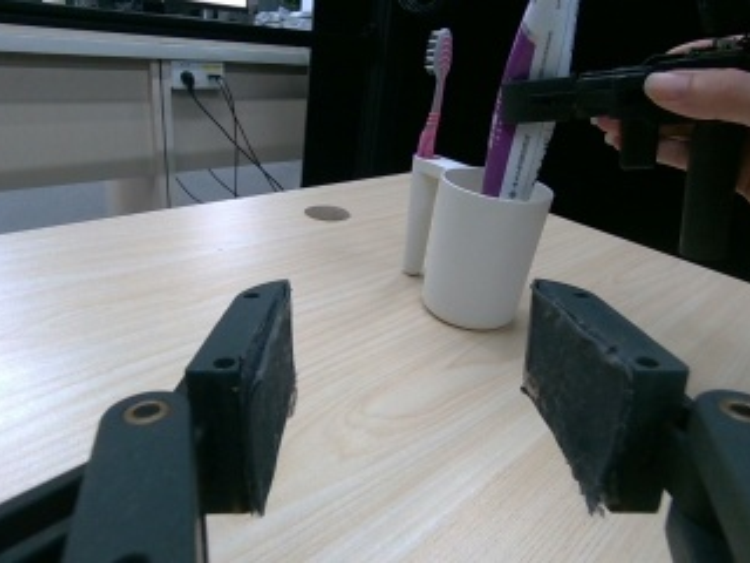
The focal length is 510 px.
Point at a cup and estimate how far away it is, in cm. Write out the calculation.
Pixel: (486, 228)
Opposite edges: (428, 235), (530, 264)
Size in pixels = √((530 - 428)² + (264 - 235)²) = 106 px
True size ≈ 6.9 cm
Depth = focal length · true size / size in pixels = 510 · 6.9 / 106 = 33.2 cm
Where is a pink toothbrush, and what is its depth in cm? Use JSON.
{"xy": [441, 38], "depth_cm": 34.7}
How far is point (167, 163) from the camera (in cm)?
155.8
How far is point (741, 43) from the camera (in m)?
0.241
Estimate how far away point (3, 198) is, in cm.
144.6
